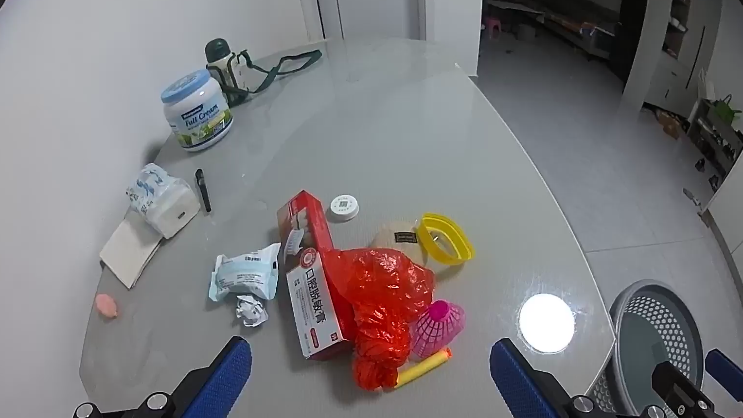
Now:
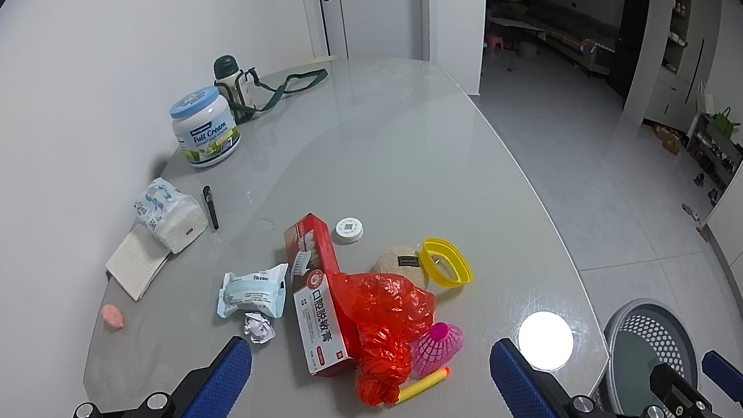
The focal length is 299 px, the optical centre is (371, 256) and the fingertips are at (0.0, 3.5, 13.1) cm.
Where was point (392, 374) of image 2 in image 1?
[390, 356]
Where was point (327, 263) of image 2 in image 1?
[321, 241]
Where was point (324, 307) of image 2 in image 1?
[318, 287]
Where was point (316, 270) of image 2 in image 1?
[309, 248]
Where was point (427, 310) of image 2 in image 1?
[426, 288]
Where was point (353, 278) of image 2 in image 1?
[347, 254]
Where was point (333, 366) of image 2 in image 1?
[328, 349]
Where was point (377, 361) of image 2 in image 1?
[374, 342]
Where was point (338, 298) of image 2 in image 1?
[332, 277]
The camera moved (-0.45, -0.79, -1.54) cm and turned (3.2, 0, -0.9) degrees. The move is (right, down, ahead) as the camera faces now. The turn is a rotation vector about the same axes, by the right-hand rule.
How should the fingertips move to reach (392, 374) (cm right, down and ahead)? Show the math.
Same point in image 1: (390, 356)
Lens distortion: small
Without the rotation = (390, 356) rotated by (-3.2, 0, 0.9) degrees = (389, 375)
Parallax in x = 389 - 392 = -3 px, too small to triangulate
Estimated depth ≈ 25.8 cm
Right of the camera ≈ 1.9 cm
Down from the camera ≈ 10.8 cm
Offset = (right, down, depth) - fingertips = (1.9, 10.8, 25.8) - (0.0, 3.5, 13.1) = (1.9, 7.3, 12.7) cm
Between the fingers? no
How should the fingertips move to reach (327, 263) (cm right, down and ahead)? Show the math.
Same point in image 1: (321, 241)
Lens distortion: small
Without the rotation = (321, 241) rotated by (-3.2, 0, 0.9) degrees = (321, 257)
Parallax in x = 321 - 327 = -6 px, too small to triangulate
Estimated depth ≈ 35.8 cm
Right of the camera = (x - centre x) · depth / focal length = (327 - 371) · 35.8 / 299 = -5.3 cm
Down from the camera = (y - centre y) · depth / focal length = (263 - 256) · 35.8 / 299 = 0.8 cm
Offset = (right, down, depth) - fingertips = (-5.3, 0.8, 35.8) - (0.0, 3.5, 13.1) = (-5.3, -2.7, 22.7) cm
Between the fingers? no
